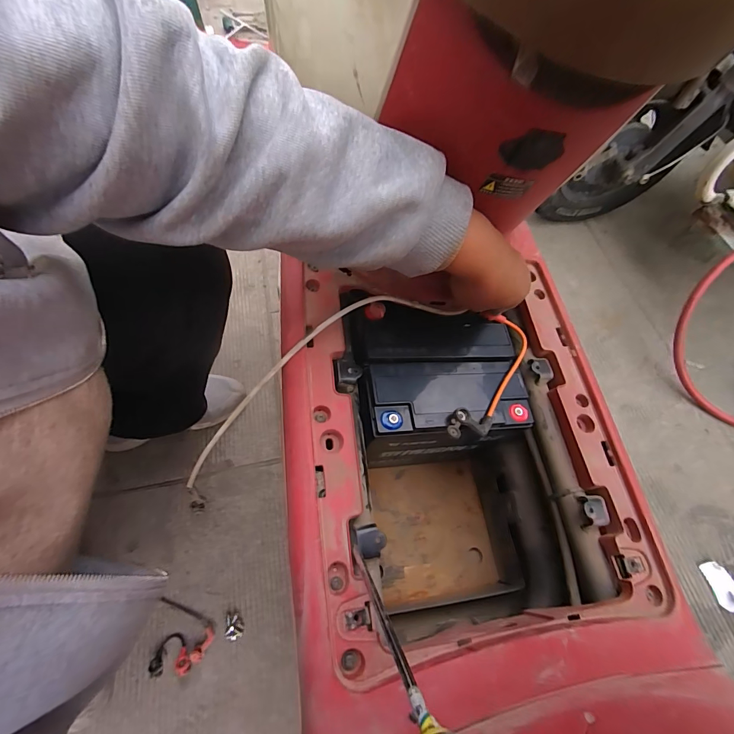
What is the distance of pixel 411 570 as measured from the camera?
450 millimetres

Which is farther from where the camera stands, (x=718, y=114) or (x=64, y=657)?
(x=718, y=114)

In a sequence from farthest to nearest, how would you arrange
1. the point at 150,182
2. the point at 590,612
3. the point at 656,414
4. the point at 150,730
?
the point at 656,414, the point at 150,730, the point at 590,612, the point at 150,182

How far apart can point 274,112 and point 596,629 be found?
418 mm

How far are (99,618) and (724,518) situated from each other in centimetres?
84.5

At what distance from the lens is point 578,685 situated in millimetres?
244

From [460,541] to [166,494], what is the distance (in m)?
0.459

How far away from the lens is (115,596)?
230 mm

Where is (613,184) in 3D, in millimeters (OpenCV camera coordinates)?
(526, -390, 801)

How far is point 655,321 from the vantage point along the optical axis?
79.0 cm

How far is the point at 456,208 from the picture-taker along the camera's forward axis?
0.872 ft

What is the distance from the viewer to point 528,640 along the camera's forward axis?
27.1 cm

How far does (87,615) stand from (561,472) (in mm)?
396

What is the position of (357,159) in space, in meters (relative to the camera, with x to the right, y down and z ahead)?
(-0.006, -0.128, 0.232)

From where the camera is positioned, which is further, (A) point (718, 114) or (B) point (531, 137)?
(A) point (718, 114)

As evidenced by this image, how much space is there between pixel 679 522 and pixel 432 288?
0.579 metres

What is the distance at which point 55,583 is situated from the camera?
200 mm

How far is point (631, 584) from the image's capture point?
0.322m

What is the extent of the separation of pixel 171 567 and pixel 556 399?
0.578 meters

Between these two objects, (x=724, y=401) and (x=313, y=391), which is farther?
(x=724, y=401)

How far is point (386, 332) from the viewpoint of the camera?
401 millimetres

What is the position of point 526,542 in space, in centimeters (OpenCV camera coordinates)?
(18.0, 19.9, 42.5)

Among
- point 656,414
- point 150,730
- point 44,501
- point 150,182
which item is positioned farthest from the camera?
point 656,414
